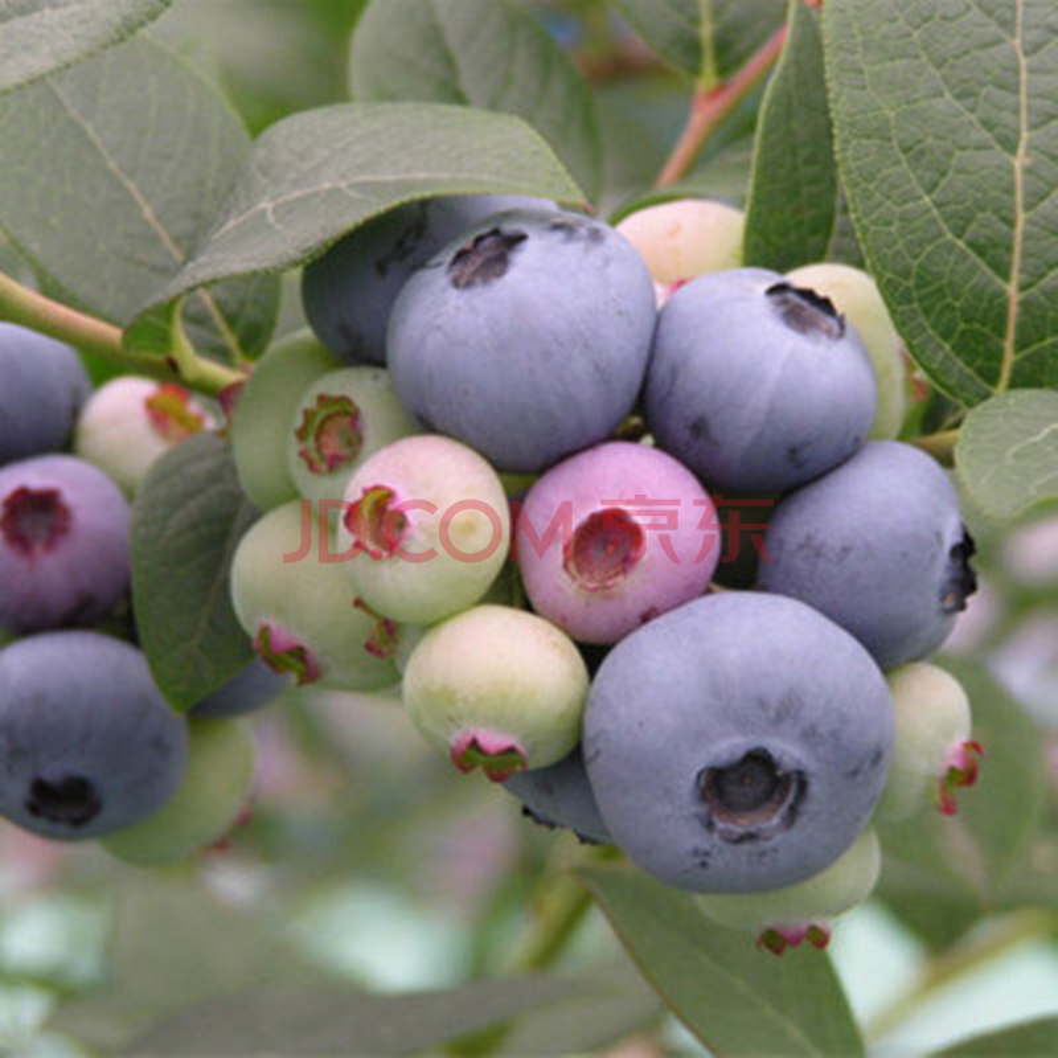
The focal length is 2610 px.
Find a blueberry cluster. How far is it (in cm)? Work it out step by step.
Location: (607, 540)
Opposite edges: (306, 281), (946, 810)
Size in the image = √((946 - 306)² + (810 - 281)²) = 830 px
Physical size ≈ 4.4 cm
Distance = focal length × physical size / size in the image = 2610 × 4.4 / 830 = 13.8 cm
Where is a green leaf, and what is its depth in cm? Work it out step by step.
Location: (361, 179)
Opposite edges: (159, 294), (532, 131)
Size in the image = √((532 - 159)² + (294 - 131)²) = 407 px
Physical size ≈ 2.2 cm
Distance = focal length × physical size / size in the image = 2610 × 2.2 / 407 = 14.1 cm
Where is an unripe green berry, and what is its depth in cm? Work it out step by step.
Location: (308, 605)
Opposite edges: (251, 525), (369, 689)
Size in the image = √((369 - 251)² + (689 - 525)²) = 202 px
Physical size ≈ 1.1 cm
Distance = focal length × physical size / size in the image = 2610 × 1.1 / 202 = 14.2 cm
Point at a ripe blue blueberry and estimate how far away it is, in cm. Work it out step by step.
Location: (737, 743)
Opposite edges: (597, 799), (885, 685)
Size in the image = √((885 - 597)² + (799 - 685)²) = 310 px
Physical size ≈ 1.6 cm
Distance = focal length × physical size / size in the image = 2610 × 1.6 / 310 = 13.5 cm
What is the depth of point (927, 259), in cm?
14.5
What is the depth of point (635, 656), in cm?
13.1
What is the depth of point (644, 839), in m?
0.132
